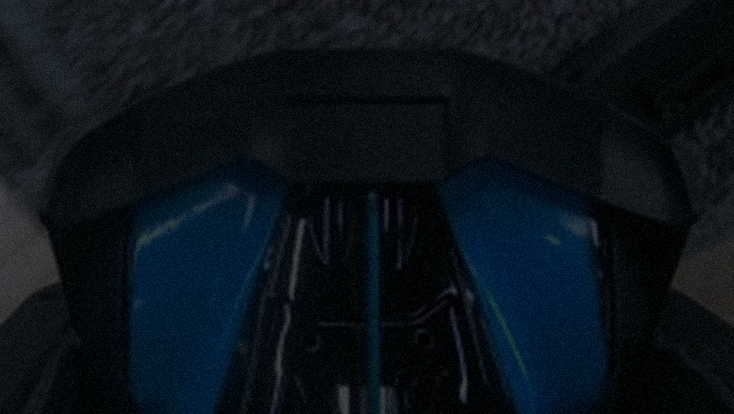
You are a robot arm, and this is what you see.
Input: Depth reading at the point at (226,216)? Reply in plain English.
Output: Looking through the camera, the point at (226,216) is about 7.2 cm away.
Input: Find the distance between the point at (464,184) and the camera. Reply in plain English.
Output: The point at (464,184) is at a depth of 7.5 cm.
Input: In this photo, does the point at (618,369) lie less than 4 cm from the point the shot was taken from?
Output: no
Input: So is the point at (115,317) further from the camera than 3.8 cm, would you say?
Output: yes
